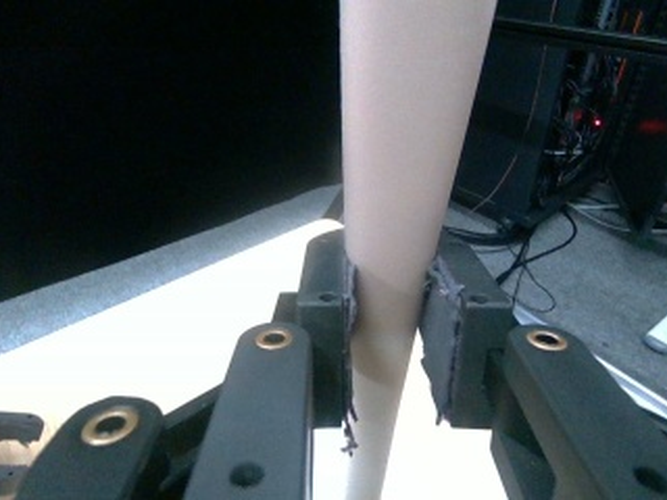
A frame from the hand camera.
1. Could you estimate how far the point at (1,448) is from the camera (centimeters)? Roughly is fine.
37
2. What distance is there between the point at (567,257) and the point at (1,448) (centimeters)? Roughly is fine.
161
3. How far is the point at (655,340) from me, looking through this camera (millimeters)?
1201
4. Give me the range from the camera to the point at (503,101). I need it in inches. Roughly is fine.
57
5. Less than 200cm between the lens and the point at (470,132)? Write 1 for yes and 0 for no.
1
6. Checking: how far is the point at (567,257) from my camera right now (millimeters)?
1553
